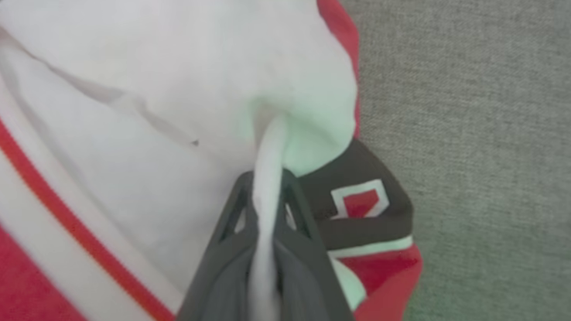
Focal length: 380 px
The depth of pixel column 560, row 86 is 5.4 inches.
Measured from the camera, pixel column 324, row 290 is 2.6 inches away.
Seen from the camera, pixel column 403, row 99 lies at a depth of 5.3 inches.
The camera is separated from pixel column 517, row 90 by 5.4 inches.
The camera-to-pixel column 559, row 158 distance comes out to 5.2 inches.
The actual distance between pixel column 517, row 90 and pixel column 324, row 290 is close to 4.4 inches.
